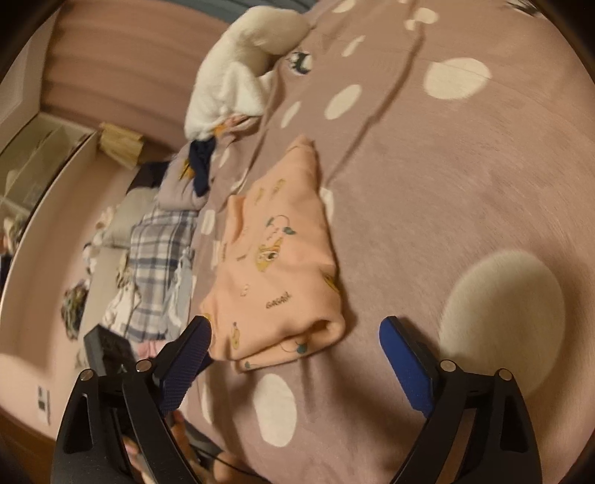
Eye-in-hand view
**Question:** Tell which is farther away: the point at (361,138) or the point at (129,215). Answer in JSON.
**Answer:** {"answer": "point at (129,215)"}

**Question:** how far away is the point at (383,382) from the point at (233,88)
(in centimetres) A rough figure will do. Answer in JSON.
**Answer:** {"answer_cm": 65}

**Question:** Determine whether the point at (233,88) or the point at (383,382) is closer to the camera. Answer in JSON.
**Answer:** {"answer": "point at (383,382)"}

